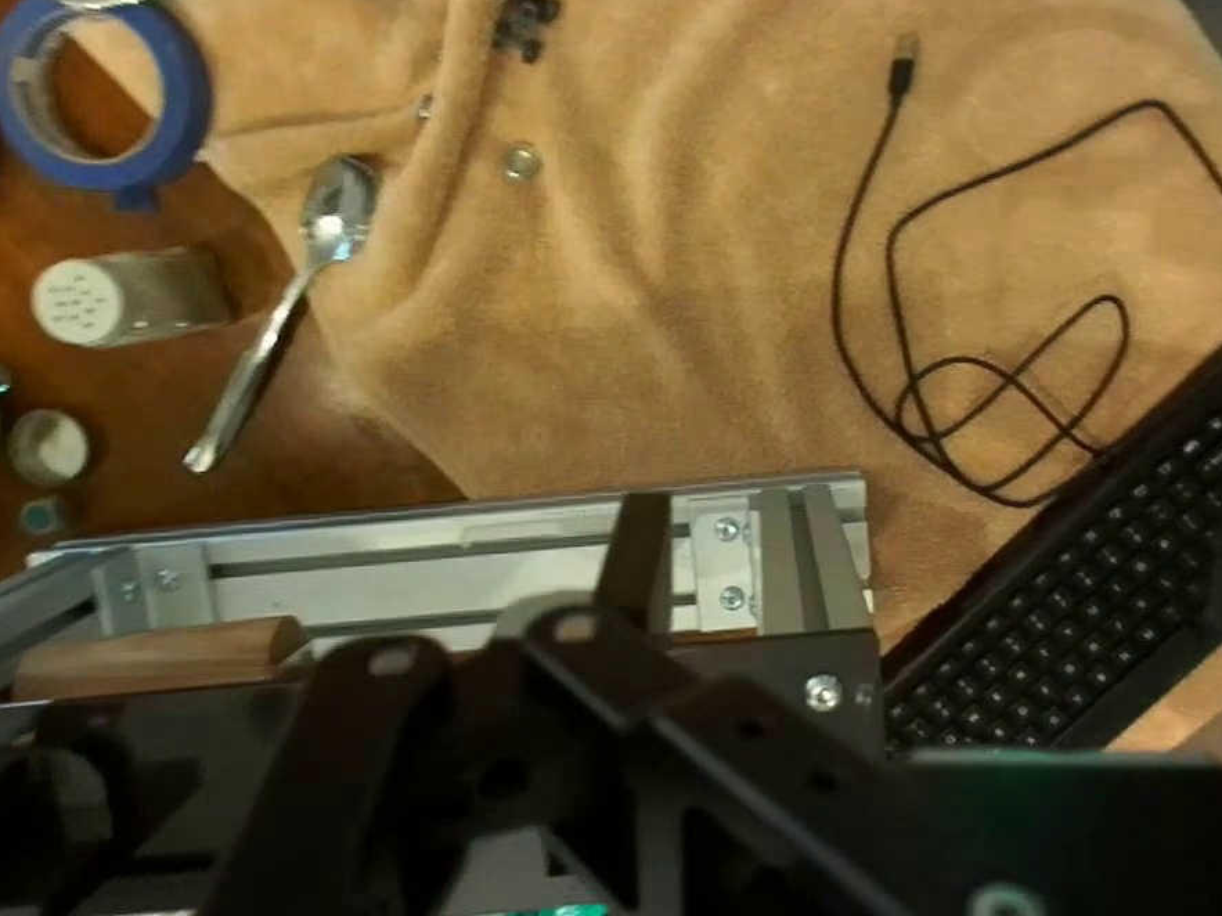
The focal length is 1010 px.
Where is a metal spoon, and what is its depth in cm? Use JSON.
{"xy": [343, 187], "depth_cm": 56.0}
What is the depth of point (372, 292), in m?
0.58
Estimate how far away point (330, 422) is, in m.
0.61
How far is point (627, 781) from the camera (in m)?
0.10
